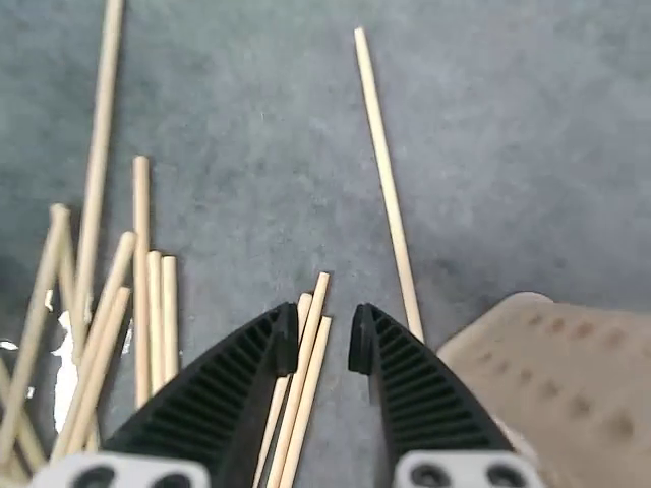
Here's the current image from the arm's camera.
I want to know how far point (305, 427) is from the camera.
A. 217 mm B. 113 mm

A.

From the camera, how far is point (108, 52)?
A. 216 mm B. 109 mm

A.

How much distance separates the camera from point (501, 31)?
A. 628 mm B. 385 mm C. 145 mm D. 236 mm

D.

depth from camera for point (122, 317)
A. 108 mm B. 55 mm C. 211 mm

C.

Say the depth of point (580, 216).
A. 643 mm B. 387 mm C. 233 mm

C.

